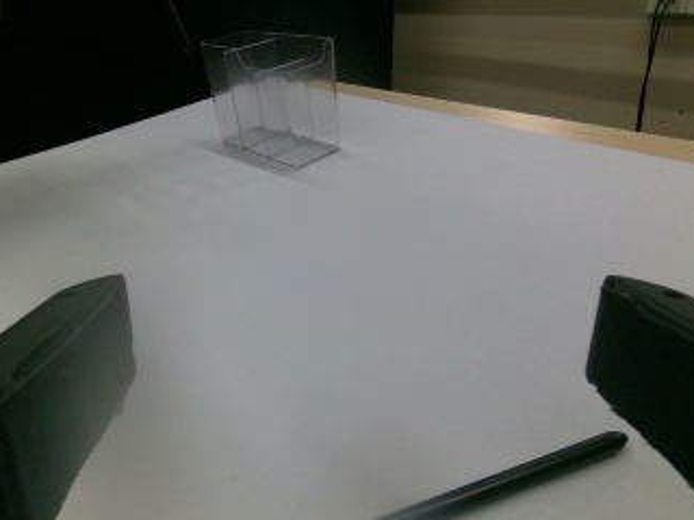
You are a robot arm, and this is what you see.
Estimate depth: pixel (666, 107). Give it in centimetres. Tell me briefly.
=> From the lens, pixel (666, 107) is about 131.7 centimetres away.
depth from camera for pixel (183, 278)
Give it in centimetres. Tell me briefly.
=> Pixel (183, 278) is at a depth of 30.1 centimetres.
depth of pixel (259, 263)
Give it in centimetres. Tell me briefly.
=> The camera sees pixel (259, 263) at a depth of 30.9 centimetres.
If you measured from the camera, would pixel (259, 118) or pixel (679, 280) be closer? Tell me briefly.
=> From the camera's viewpoint, the closer of pixel (259, 118) and pixel (679, 280) is pixel (679, 280).
